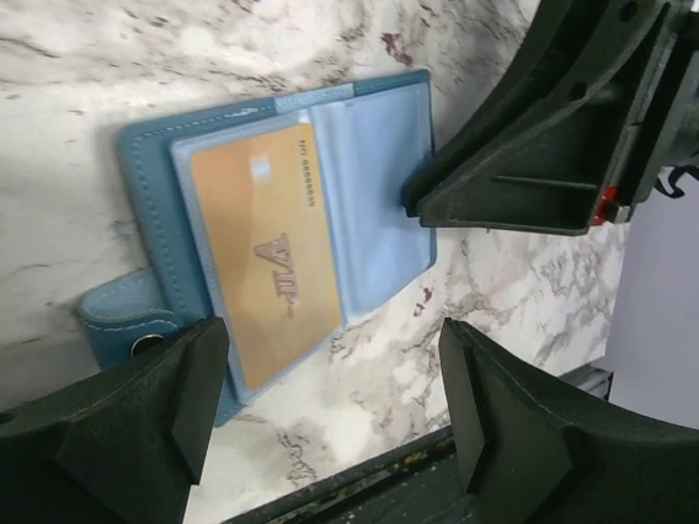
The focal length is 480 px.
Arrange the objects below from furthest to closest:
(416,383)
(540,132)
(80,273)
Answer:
(416,383)
(540,132)
(80,273)

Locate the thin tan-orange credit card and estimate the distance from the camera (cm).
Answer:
[263,240], 16.7 cm

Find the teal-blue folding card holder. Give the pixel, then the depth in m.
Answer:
[373, 214], 0.213 m

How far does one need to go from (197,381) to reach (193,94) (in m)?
0.089

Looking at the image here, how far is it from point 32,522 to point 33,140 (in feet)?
0.312

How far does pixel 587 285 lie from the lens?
545 mm

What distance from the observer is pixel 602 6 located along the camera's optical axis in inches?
8.10

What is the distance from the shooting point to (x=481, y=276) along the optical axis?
0.330 metres

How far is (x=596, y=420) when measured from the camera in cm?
7.2

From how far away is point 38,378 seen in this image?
13.1cm

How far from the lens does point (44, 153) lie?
0.405ft

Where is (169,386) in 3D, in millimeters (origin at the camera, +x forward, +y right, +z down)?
(105, -40, 27)

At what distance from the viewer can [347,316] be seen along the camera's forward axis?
21.6cm

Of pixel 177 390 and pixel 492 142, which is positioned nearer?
pixel 177 390

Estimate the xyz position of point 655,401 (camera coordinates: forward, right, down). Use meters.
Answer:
(0.666, 0.431, 0.197)

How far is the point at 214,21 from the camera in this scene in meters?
0.152

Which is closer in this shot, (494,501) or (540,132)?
(494,501)

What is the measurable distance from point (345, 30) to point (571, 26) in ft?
0.338

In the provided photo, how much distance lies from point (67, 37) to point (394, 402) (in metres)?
0.226
